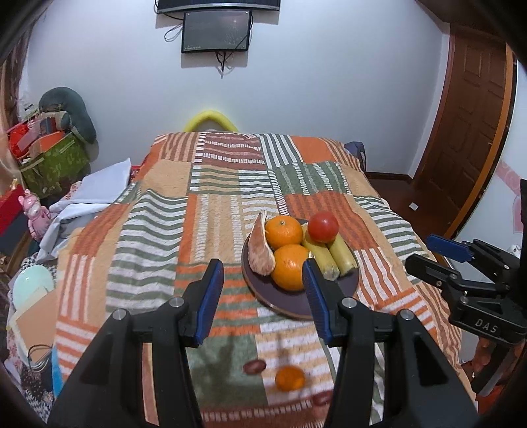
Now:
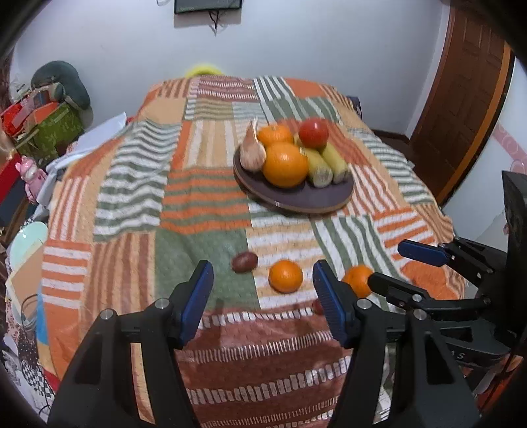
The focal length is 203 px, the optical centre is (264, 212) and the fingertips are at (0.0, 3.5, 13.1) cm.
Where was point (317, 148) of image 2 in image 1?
[326, 243]
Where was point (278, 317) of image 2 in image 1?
[283, 411]
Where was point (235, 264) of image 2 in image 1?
[246, 370]
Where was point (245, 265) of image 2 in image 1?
[255, 371]
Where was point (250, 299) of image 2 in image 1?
[259, 396]
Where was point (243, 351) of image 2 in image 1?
out of view
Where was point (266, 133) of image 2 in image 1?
[274, 228]
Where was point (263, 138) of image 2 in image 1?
[271, 235]
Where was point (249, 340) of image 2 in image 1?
out of view
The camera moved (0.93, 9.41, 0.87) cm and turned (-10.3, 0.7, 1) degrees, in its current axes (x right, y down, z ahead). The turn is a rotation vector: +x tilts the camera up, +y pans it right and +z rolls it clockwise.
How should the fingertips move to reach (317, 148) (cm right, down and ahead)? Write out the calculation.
In image 1: (326, 243)
Lens distortion: too large to triangulate
Estimated depth ≈ 31.4 cm
Right of the camera ≈ 8.7 cm
Down from the camera ≈ -10.5 cm
Offset = (right, down, depth) − fingertips = (8.7, -10.5, 31.4) − (0.0, 3.5, 13.1) = (8.7, -14.0, 18.3) cm
Between the fingers? no
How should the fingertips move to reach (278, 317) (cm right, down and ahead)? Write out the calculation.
In image 1: (283, 411)
Lens distortion: too large to triangulate
Estimated depth ≈ 17.0 cm
Right of the camera ≈ 1.3 cm
Down from the camera ≈ 9.8 cm
Offset = (right, down, depth) − fingertips = (1.3, 9.8, 17.0) − (0.0, 3.5, 13.1) = (1.3, 6.3, 3.9) cm
Between the fingers? no
